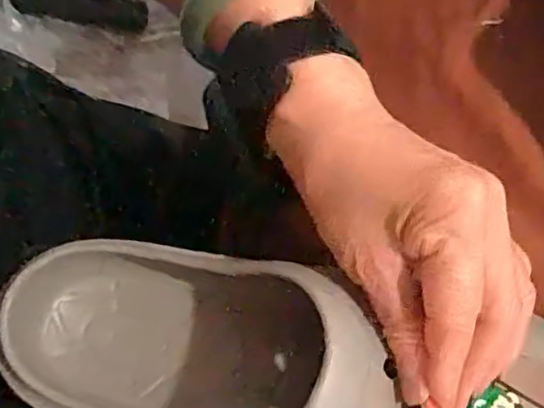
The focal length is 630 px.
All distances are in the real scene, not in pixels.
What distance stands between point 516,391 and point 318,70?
6.21 inches

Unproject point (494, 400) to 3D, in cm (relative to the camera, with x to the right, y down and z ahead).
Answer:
(9.4, 8.3, 25.1)

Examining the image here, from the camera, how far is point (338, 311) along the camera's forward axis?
0.782ft

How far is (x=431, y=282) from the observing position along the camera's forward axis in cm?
22.2

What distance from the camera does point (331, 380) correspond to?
0.226 meters

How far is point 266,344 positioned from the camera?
1.031 ft

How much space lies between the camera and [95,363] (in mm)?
317

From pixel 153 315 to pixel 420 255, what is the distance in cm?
15.6

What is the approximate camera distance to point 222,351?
31.6 centimetres

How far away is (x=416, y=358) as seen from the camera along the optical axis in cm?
23.2

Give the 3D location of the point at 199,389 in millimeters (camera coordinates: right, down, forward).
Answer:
(-35, 92, 310)

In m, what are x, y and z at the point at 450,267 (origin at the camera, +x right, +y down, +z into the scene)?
(0.064, 0.023, 0.218)

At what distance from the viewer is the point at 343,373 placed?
23.0 centimetres

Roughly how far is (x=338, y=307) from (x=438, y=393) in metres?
0.051

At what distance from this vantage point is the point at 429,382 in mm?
231
